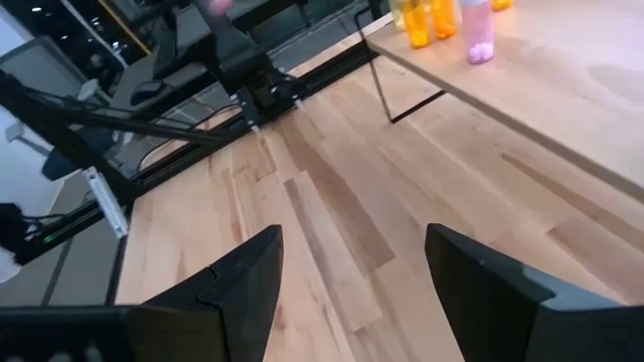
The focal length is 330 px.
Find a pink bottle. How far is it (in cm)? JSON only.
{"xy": [473, 20], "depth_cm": 27.7}
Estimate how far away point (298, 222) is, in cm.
46.4
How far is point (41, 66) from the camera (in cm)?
216.9
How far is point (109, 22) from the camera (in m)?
2.727
